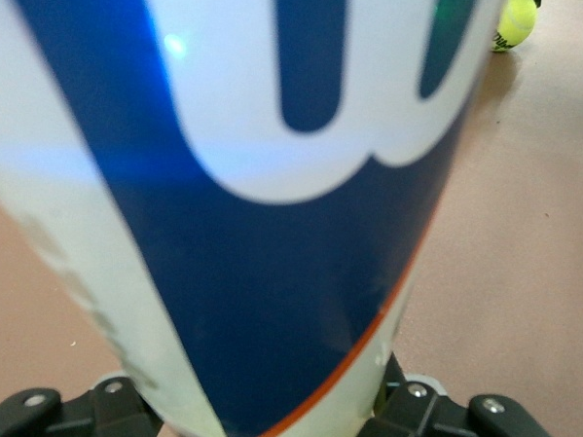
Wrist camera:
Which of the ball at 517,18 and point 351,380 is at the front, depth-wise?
point 351,380
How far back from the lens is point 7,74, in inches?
1.5 inches
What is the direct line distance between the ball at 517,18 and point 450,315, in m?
0.396 metres
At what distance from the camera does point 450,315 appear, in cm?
20.4 centimetres
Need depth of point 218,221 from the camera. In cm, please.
4.8 centimetres
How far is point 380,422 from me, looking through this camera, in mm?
88 millimetres
